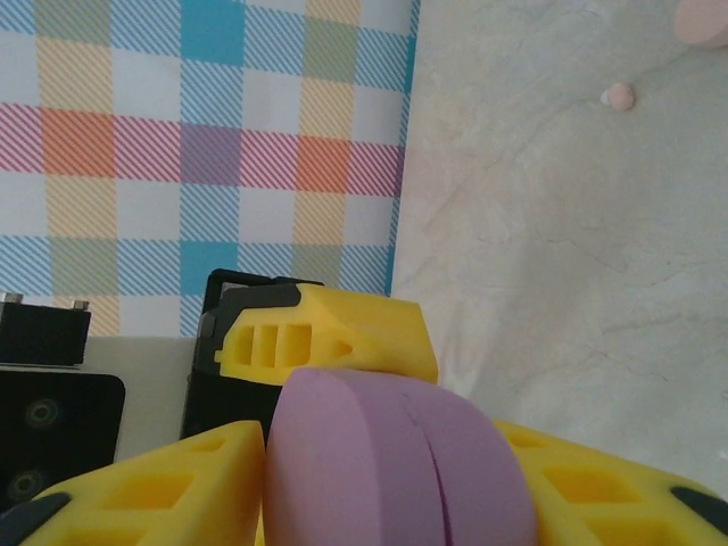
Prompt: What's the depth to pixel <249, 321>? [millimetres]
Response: 122mm.

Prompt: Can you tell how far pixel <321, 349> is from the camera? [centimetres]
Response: 9.9cm.

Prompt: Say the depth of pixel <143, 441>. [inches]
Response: 5.5in.

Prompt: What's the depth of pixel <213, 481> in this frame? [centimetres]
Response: 6.6cm.

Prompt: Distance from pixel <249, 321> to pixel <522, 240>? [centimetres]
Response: 38.5cm.

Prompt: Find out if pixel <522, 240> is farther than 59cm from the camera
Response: No.

